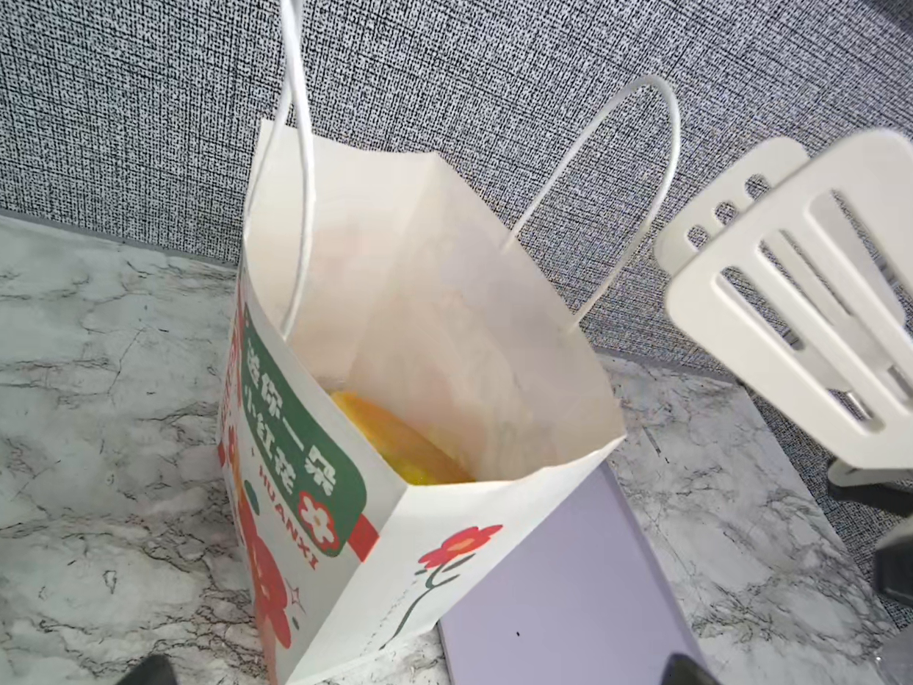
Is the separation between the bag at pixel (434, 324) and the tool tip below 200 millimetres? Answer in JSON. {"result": false}
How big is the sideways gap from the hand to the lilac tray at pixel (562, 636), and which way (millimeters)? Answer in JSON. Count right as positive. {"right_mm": 135}
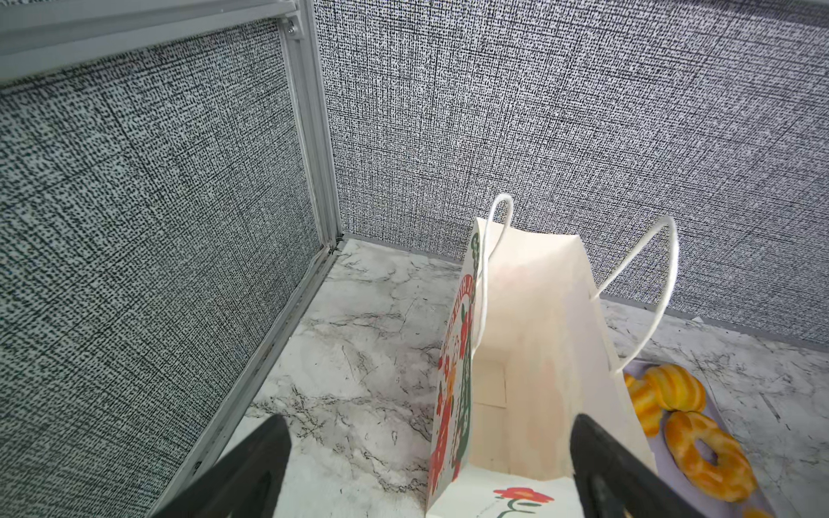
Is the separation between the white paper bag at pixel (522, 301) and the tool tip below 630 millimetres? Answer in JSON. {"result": true}
